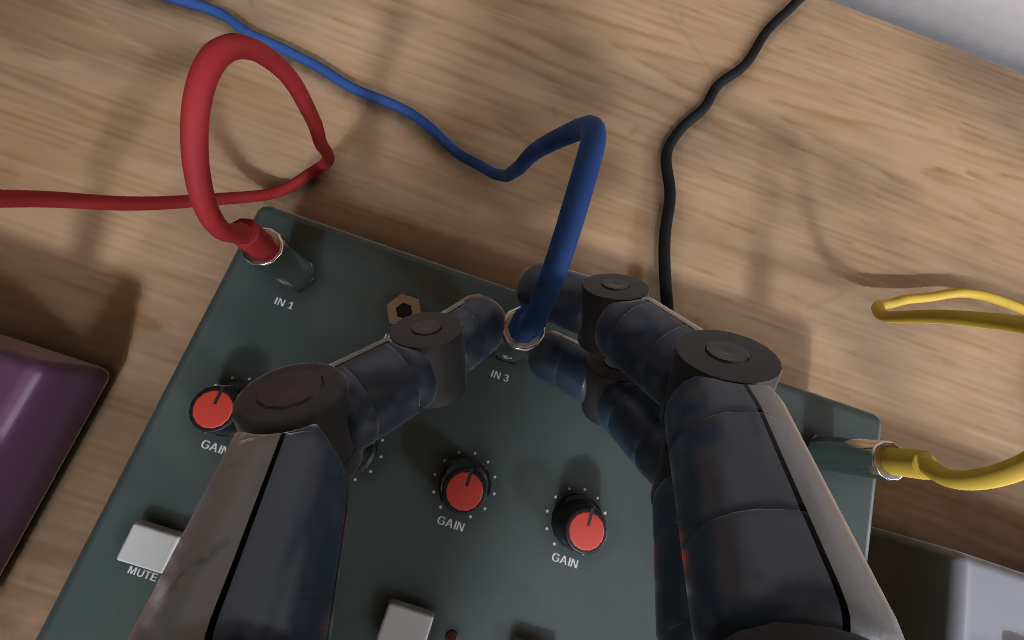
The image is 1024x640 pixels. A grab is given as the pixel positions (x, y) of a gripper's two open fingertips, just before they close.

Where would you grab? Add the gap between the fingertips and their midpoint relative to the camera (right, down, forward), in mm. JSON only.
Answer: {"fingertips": [[503, 192], [614, 199]], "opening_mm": 31, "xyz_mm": [13, -34, 115]}

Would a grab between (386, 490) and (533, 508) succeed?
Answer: Yes

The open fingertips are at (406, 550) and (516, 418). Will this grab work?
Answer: No

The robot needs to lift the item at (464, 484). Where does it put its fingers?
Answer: [[408, 485], [517, 479]]

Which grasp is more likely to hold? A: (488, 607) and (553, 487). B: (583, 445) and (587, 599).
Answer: B

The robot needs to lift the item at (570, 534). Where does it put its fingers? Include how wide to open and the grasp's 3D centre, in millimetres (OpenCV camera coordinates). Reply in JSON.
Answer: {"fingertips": [[538, 563], [609, 478]], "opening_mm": 39, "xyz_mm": [23, 73, 155]}

